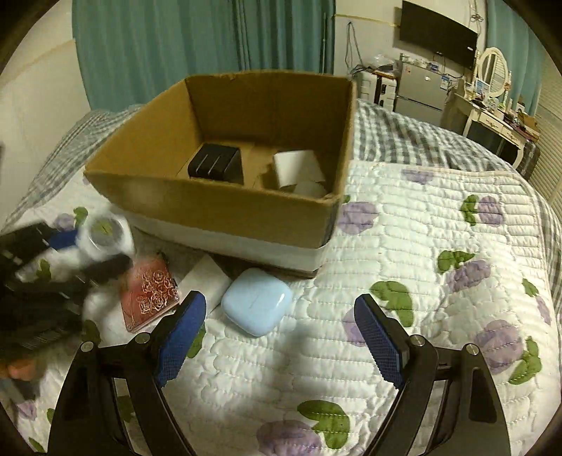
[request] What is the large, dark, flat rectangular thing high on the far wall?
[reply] A television
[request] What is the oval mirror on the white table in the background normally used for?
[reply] It is normally used for looking at your own reflection, such as when getting ready.
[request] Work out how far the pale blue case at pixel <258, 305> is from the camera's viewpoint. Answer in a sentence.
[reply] From the look of it, the pale blue case at pixel <258, 305> is 15.5 centimeters from the camera.
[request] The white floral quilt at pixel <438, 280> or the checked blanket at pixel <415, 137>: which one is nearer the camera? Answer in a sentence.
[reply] Of the white floral quilt at pixel <438, 280> and the checked blanket at pixel <415, 137>, nearest the camera position is the white floral quilt.
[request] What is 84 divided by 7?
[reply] 12
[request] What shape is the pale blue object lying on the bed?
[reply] It is round, like a thick disc.
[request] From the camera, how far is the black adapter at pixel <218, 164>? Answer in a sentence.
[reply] From where the picture was taken, the black adapter at pixel <218, 164> is about 17.3 centimeters away.
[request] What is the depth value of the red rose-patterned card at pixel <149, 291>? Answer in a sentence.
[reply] Along the camera's viewing axis, the red rose-patterned card at pixel <149, 291> is 16.9 centimeters out.
